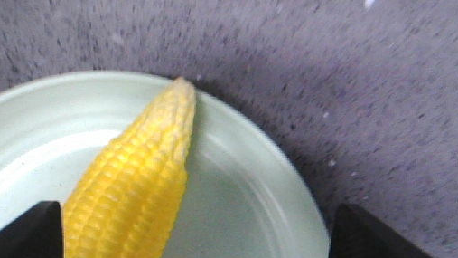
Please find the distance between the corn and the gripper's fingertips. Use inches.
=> 2.2 inches in a straight line.
